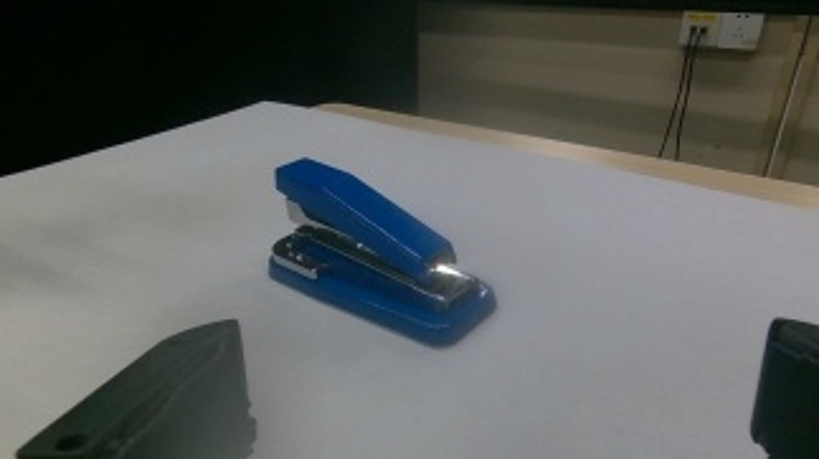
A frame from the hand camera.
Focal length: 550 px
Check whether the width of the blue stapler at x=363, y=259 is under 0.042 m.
Nope.
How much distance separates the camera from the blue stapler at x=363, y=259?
11 in.
